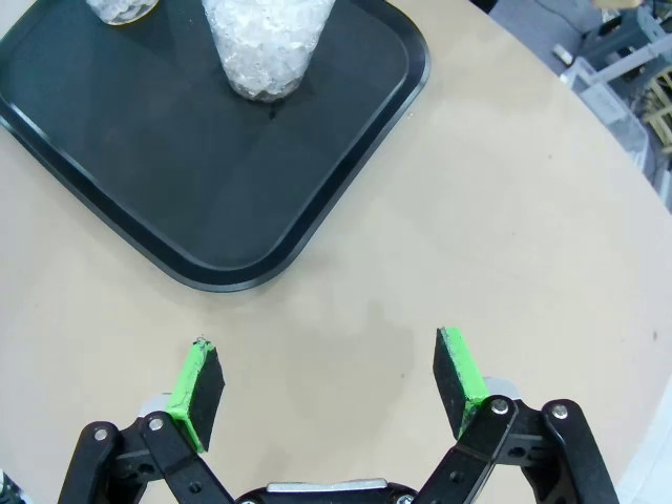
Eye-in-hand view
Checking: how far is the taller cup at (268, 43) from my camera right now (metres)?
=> 0.165 metres
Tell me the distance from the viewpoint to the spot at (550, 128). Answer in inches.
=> 11.8 inches
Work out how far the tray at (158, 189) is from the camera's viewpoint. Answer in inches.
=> 9.3 inches
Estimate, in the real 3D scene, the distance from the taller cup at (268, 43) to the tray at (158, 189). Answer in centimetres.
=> 12.8 centimetres
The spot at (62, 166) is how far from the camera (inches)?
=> 8.7 inches
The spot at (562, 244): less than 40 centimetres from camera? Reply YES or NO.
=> YES
